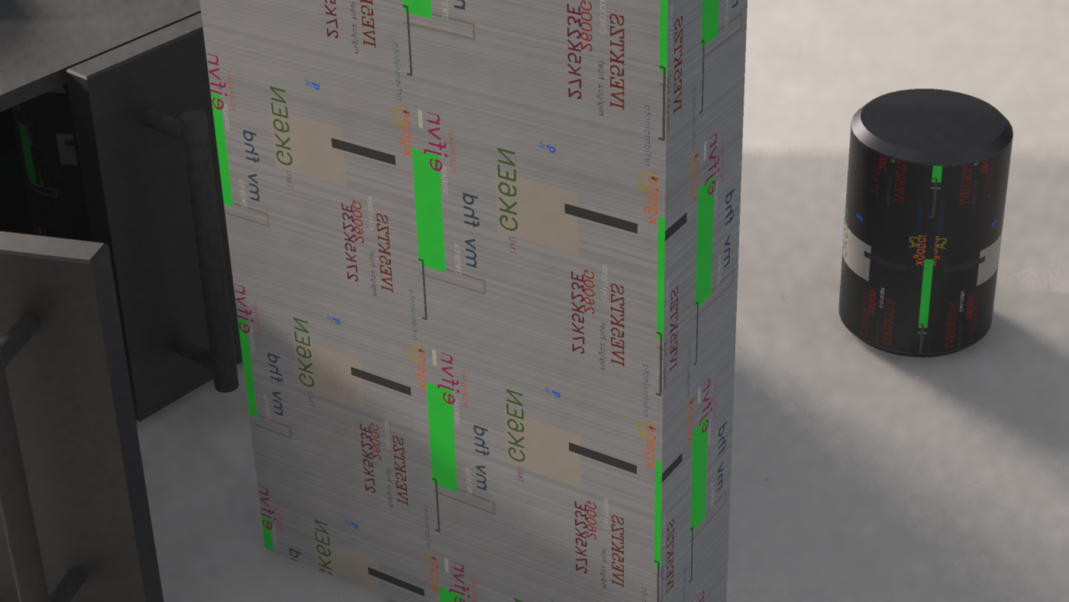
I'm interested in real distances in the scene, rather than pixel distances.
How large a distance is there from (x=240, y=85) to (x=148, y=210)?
17.6 centimetres

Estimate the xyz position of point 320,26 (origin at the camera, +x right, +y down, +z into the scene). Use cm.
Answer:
(-7.3, -9.4, 68.1)

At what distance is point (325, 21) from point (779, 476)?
315mm

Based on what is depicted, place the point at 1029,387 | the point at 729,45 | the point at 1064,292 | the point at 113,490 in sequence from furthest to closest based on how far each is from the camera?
the point at 1064,292, the point at 1029,387, the point at 113,490, the point at 729,45

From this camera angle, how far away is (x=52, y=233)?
96.7cm

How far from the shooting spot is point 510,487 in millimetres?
736

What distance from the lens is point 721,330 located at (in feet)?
2.302

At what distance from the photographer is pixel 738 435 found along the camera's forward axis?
898 millimetres

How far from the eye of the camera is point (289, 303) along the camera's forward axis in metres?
0.756

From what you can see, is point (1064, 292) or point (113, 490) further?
point (1064, 292)

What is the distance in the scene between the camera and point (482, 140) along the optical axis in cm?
66.4

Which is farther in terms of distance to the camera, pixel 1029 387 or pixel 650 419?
pixel 1029 387

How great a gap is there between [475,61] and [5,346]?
0.644 ft

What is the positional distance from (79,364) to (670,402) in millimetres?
215

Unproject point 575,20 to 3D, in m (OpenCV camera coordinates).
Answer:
(0.013, -0.088, 0.620)

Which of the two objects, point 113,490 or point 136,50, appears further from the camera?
point 136,50

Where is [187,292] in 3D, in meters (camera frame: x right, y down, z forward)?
(-0.159, -0.004, 0.910)

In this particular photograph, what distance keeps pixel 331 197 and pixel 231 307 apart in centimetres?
23.5

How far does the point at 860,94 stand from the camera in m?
1.196

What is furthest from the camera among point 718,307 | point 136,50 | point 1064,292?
point 1064,292

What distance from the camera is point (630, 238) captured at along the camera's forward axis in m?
0.649

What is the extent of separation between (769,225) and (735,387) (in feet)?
0.514

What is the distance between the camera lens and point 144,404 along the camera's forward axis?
2.994 ft
